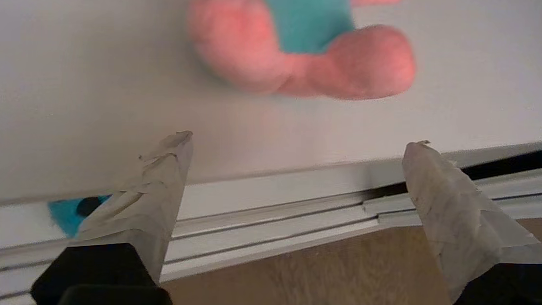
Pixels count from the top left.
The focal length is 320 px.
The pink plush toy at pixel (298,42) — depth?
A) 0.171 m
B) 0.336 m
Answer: A)
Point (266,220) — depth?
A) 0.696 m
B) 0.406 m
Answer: A)
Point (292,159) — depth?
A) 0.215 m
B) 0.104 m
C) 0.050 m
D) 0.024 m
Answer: A)
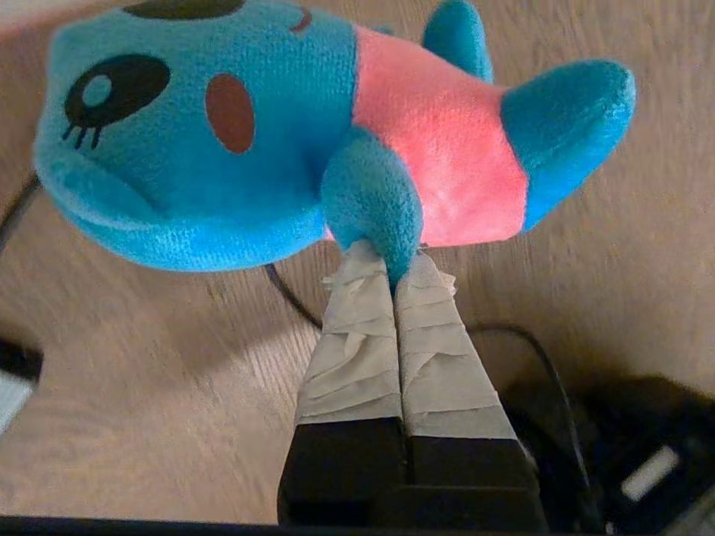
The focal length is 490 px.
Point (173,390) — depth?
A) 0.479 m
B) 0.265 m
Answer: A)
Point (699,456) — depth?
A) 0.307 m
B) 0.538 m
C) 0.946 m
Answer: B)
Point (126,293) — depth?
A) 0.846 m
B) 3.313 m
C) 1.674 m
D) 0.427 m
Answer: D)
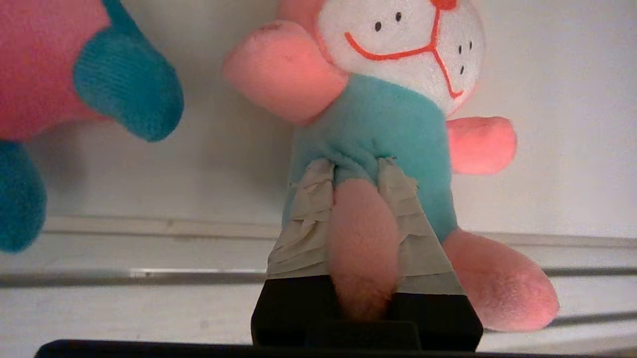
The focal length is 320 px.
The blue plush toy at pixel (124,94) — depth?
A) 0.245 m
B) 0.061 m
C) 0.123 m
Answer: C)
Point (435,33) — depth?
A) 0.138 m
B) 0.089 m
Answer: A)
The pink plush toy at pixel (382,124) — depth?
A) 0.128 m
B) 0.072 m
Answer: A)
